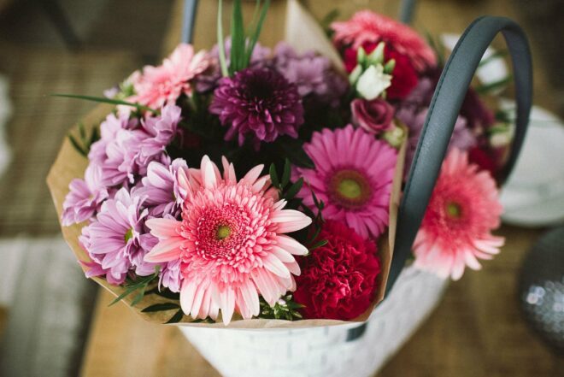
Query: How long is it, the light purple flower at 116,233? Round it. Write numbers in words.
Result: Two inches.
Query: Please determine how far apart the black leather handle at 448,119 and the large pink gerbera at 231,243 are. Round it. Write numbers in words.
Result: Seven inches.
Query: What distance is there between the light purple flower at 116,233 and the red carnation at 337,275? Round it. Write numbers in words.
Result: Six inches.
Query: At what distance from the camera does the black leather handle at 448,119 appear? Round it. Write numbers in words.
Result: Sixteen inches.
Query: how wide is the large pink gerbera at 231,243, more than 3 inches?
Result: Yes.
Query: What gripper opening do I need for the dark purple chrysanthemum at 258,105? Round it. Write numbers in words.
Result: Three inches.
